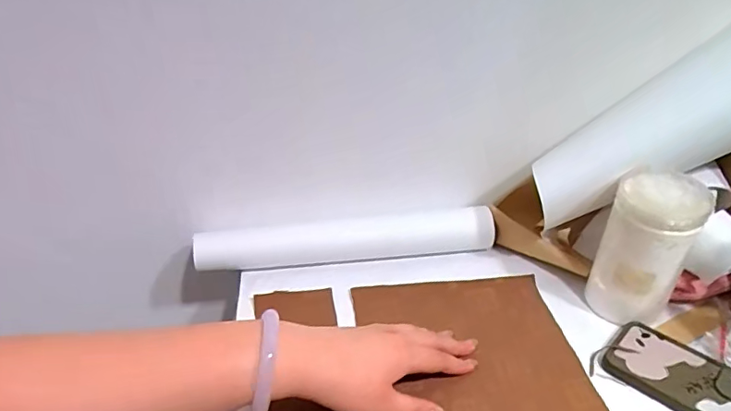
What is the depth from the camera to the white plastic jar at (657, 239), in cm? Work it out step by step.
Opposite edges: (682, 173), (607, 321)
Real span across the view ≈ 17.1 cm
Apparent span = sqrt((682 - 607)^2 + (321 - 173)^2) = 166 px
Focal length ≈ 530 px
Depth = focal length * real span / apparent span = 530 * 17.1 / 166 = 54.6 cm
